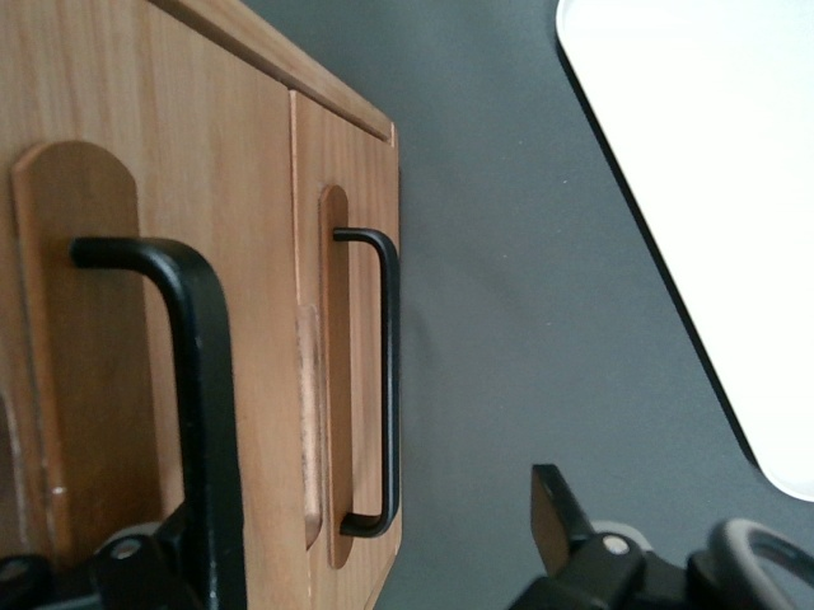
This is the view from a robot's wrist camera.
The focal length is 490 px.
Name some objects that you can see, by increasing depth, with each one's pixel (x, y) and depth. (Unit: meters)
1. wooden cabinet: [230, 139]; 0.166 m
2. white tray: [705, 108]; 0.311 m

